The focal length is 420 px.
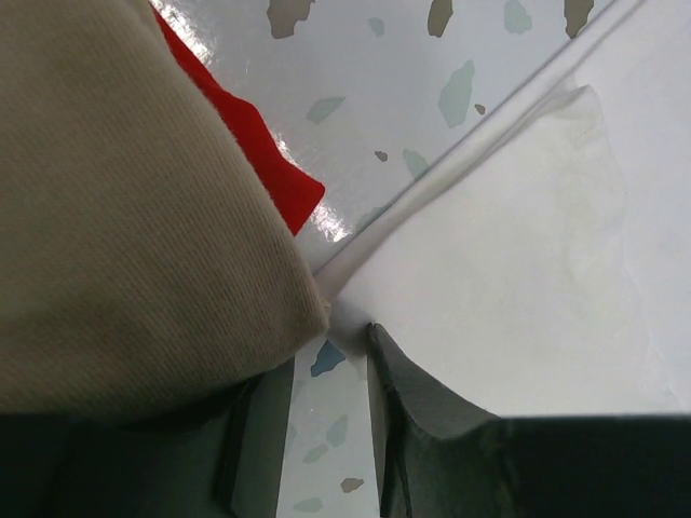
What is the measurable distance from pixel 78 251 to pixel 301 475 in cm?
14.5

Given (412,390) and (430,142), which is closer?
(412,390)

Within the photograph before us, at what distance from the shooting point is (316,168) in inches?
5.41

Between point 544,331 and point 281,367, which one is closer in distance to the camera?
point 281,367

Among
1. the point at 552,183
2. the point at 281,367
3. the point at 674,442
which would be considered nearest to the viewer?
the point at 674,442

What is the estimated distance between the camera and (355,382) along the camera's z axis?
0.170 m

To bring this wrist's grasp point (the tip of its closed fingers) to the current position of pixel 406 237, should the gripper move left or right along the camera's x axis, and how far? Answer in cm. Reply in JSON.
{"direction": "right", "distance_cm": 2.8}

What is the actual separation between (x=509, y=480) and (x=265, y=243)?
5.7 cm

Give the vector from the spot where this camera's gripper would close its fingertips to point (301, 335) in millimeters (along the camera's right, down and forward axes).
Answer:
(-2, -9, -60)

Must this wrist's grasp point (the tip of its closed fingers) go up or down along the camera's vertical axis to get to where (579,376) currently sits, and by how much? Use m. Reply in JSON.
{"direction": "down", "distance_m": 0.036}

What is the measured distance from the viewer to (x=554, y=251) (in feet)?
0.613

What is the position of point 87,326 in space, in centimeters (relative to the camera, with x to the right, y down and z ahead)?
(-4.4, 1.1, 6.9)

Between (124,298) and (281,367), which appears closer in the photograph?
(124,298)

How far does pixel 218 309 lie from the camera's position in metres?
0.076

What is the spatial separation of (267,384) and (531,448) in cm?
7.1

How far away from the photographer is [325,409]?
168mm

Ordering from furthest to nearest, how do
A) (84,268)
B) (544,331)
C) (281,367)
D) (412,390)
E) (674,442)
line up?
1. (544,331)
2. (281,367)
3. (412,390)
4. (84,268)
5. (674,442)

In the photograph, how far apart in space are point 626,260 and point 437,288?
0.109 m

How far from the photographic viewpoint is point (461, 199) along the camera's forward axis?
160mm

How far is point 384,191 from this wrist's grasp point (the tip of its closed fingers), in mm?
53

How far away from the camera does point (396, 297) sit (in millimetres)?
164

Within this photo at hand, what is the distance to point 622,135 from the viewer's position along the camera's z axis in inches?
7.09

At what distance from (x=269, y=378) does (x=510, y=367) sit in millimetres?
141

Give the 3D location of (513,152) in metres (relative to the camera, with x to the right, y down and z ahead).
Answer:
(0.063, -0.043, 0.163)

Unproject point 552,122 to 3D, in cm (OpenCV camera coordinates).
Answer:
(7.9, -5.5, 16.5)

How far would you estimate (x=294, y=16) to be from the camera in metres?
0.121
